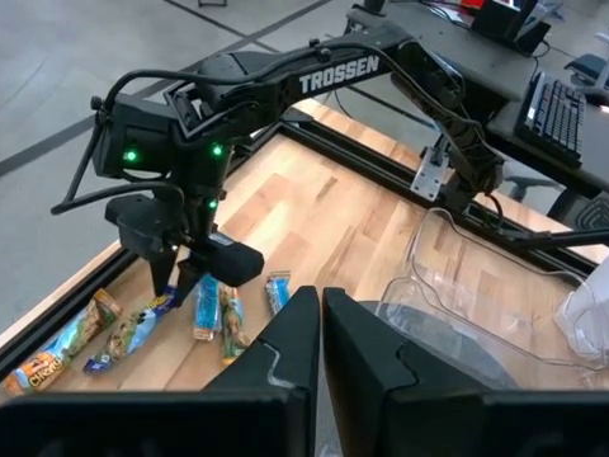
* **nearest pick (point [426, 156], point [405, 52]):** Point [405, 52]
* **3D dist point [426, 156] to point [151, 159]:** 25.2 in
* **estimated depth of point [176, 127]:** 14.6 in
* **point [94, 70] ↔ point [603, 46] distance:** 168.8 in
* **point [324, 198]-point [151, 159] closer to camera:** Point [151, 159]
